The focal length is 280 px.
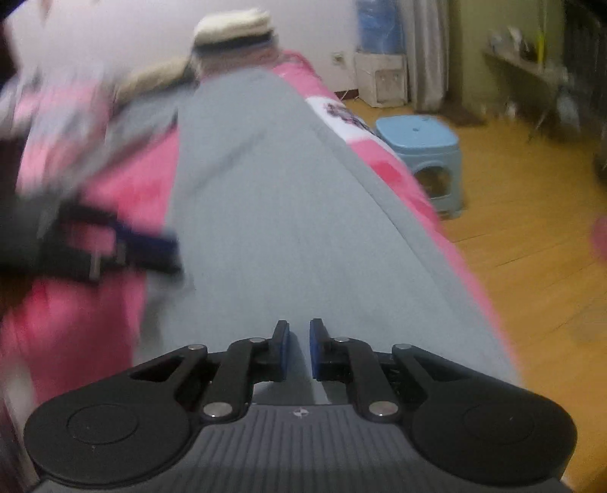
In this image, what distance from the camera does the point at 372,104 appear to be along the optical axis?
1.548m

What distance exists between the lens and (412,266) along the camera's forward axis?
0.629ft

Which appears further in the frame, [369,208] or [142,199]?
[142,199]

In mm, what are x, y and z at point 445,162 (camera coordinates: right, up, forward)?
(419, 296, 722)

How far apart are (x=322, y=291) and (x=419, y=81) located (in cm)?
167.4

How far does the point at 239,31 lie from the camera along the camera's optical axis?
57.4 cm

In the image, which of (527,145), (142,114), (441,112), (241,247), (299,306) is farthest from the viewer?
(441,112)

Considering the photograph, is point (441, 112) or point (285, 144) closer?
point (285, 144)

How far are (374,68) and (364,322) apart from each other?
1729 millimetres

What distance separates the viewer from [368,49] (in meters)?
1.275

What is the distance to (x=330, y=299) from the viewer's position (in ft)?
0.594

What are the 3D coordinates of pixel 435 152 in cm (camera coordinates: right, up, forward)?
(37.3, 31.1, 69.6)

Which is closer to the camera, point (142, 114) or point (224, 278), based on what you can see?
point (224, 278)

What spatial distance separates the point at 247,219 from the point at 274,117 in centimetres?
22.7

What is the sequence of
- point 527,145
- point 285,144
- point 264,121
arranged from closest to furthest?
point 285,144 < point 264,121 < point 527,145

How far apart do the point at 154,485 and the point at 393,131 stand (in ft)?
2.896

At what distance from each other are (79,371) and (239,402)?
0.226m

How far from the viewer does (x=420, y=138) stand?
27.90 inches

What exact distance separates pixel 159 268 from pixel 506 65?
2.138 m

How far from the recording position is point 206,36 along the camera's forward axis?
1.857ft

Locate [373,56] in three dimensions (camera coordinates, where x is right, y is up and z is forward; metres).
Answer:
(0.413, 1.203, 1.303)

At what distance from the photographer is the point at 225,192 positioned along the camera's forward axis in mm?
279

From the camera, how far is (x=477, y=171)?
3.196ft
